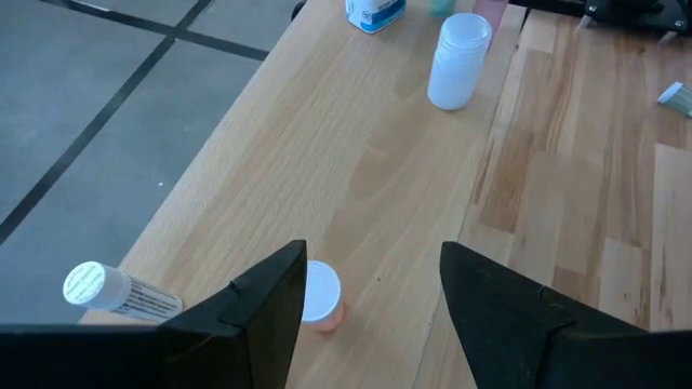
Along the viewing direction, how far away is the spot at pixel (554, 117)? About 43.9 cm.
Estimate how far from the lens the spot at pixel (353, 225) is. About 22.9 cm.
is the spot at pixel (237, 38) further away than 100 cm from cam
Reply YES or NO. YES.
